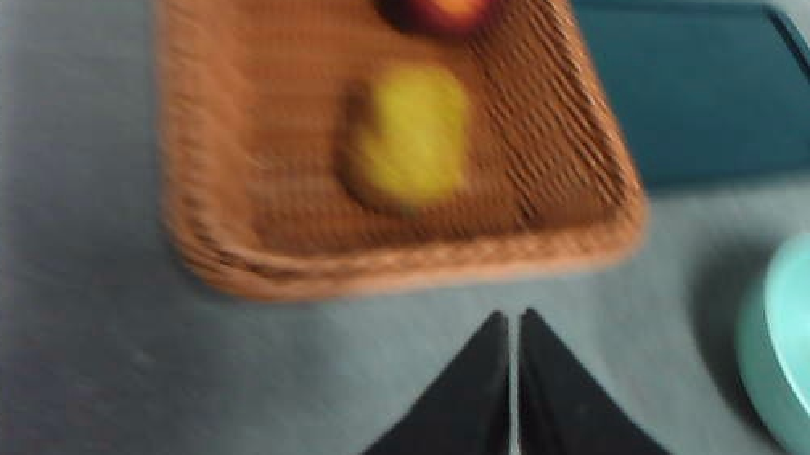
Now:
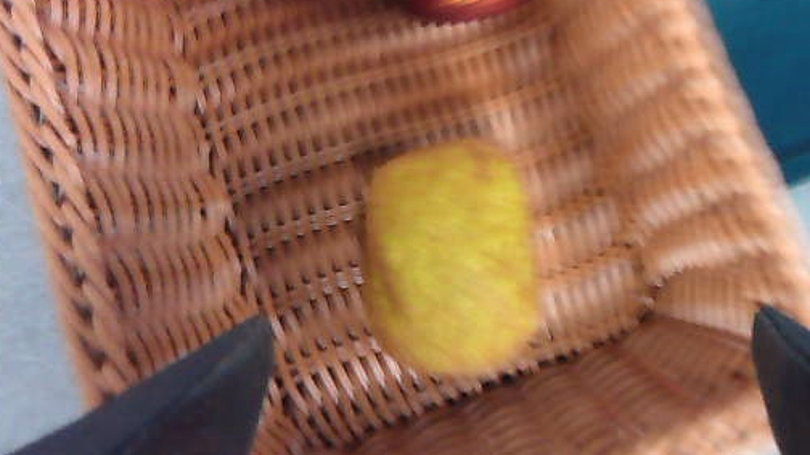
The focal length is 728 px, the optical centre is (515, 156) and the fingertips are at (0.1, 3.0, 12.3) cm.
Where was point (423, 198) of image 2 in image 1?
[410, 77]
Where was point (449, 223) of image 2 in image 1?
[427, 92]
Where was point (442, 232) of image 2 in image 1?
[422, 96]
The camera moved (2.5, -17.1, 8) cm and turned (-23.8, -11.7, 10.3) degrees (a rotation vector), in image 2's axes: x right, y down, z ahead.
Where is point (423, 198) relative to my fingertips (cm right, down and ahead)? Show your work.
Match in image 1: (410, 77)
Lens distortion: small
Without the rotation = (410, 77) rotated by (23.8, 11.7, -10.3) degrees = (513, -250)
Disparity in y = -250 − 198 = -448 px
Pixels from centre = -250 − 156 = -406 px
Depth = (focal length × move down − pixels from centre × move ahead) ÷ disparity = (728 × (-17.1) − (-406) × 8) ÷ (-448) = (-12448.8 − (-3248)) ÷ (-448) = -9200.8 ÷ (-448) = 20.5 cm
Right of the camera = (x − centre x) × depth ÷ focal length = (423 − 515) × 20.5 ÷ 728 = -2.6 cm
Down from the camera = (y − centre y) × depth ÷ focal length = (198 − 156) × 20.5 ÷ 728 = 1.2 cm
Offset = (right, down, depth) − fingertips = (-2.6, 1.2, 20.5) − (0.1, 3.0, 12.3) = (-2.7, -1.8, 8.2) cm
If I closed now, would that point be between the fingertips? no
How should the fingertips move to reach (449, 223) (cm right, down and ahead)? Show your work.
Match in image 1: (427, 92)
Lens distortion: small
Without the rotation = (427, 92) rotated by (23.8, 11.7, -10.3) degrees = (535, -237)
Disparity in y = -237 − 223 = -460 px
Pixels from centre = -237 − 156 = -393 px
Depth = (focal length × move down − pixels from centre × move ahead) ÷ disparity = (728 × (-17.1) − (-393) × 8) ÷ (-460) = (-12448.8 − (-3144)) ÷ (-460) = -9304.8 ÷ (-460) = 20.2 cm
Right of the camera = (x − centre x) × depth ÷ focal length = (449 − 515) × 20.2 ÷ 728 = -1.8 cm
Down from the camera = (y − centre y) × depth ÷ focal length = (223 − 156) × 20.2 ÷ 728 = 1.9 cm
Offset = (right, down, depth) − fingertips = (-1.8, 1.9, 20.2) − (0.1, 3.0, 12.3) = (-1.9, -1.1, 7.9) cm
If I closed now, would that point be between the fingertips? no
